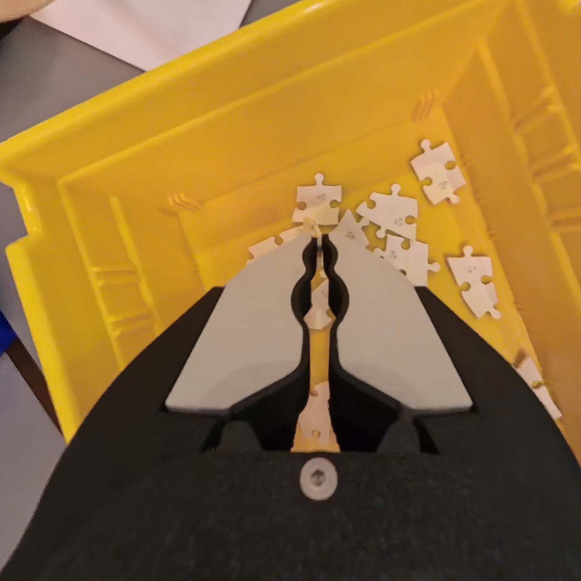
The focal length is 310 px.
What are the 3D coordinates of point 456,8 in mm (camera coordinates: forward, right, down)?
(103, 63, -108)

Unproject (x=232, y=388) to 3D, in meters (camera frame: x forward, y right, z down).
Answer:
(0.071, -0.011, 0.020)

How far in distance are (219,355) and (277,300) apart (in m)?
0.022

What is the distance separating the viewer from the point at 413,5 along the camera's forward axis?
9.8 cm

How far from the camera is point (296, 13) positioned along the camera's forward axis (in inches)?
3.69

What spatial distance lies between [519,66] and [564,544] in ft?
0.502

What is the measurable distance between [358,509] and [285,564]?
0.012 meters

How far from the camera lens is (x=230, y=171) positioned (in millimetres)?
182

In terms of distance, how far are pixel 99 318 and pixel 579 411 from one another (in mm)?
239

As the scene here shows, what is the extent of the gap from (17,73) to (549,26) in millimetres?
330

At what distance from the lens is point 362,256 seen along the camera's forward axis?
10.6 cm

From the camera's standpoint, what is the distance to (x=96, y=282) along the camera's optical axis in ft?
0.486

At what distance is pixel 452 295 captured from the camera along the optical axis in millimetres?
184

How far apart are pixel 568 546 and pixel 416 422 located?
0.082 ft

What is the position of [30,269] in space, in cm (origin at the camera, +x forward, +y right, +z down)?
(12.6, -9.3, -0.9)

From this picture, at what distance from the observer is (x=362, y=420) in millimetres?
73

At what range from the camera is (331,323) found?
0.202 metres

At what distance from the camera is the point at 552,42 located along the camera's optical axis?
0.093m
